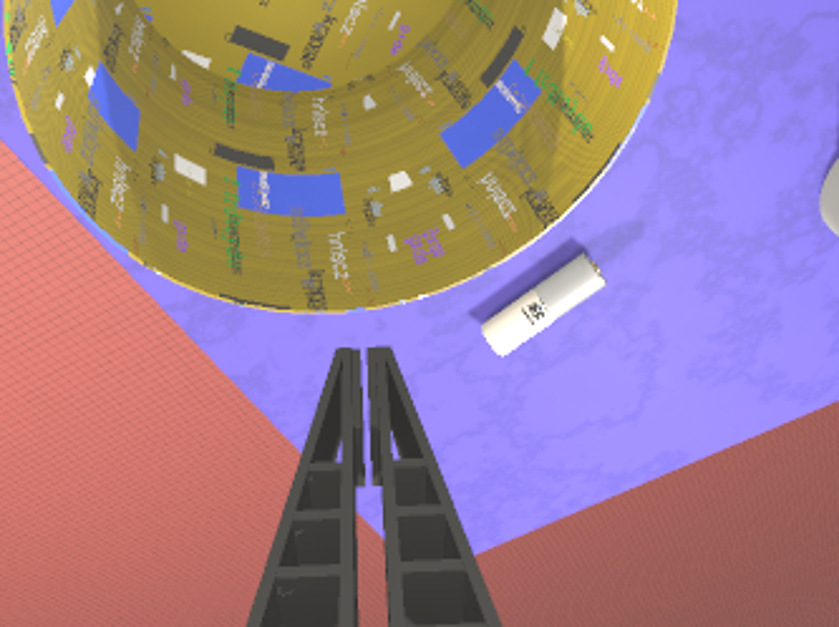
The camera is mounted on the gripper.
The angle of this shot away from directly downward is 46°.
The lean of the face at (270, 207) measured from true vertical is 7°.
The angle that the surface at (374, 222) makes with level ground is 84°.
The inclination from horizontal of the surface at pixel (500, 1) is 80°.
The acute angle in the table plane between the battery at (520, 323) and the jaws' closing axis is 38°.
